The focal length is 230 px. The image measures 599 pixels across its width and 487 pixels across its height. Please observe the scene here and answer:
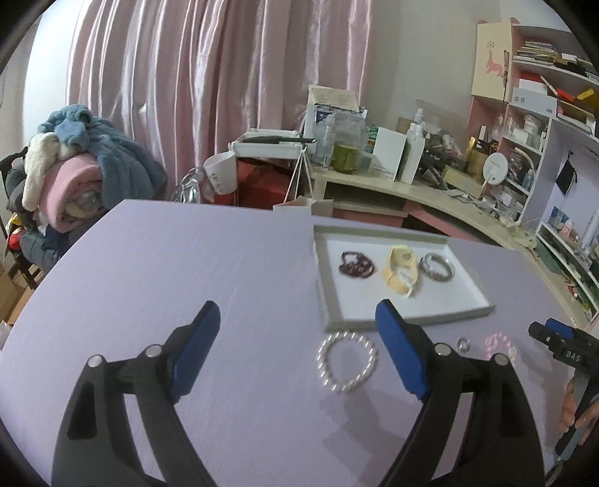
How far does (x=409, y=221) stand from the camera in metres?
0.83

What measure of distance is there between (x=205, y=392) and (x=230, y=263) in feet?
0.62

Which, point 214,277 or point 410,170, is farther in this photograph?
point 410,170

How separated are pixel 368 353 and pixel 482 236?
2.610 ft

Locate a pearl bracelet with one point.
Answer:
[346, 362]

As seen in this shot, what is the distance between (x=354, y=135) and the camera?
2.413 ft

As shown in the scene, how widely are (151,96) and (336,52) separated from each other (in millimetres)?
879

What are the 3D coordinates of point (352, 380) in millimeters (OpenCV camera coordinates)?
(55, 138, 201)

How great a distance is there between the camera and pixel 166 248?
0.33 meters

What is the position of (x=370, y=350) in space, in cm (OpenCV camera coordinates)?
(8.0, 12.0, 23.1)

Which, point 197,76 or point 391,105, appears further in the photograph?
point 391,105

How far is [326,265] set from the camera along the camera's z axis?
1.119ft

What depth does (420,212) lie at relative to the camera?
2.531ft

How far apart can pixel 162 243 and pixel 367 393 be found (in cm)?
36.3

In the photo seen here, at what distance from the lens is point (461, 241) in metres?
0.47

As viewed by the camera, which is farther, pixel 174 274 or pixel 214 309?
pixel 174 274

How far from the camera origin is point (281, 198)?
72.2 cm

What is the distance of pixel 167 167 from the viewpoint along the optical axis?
96.6cm
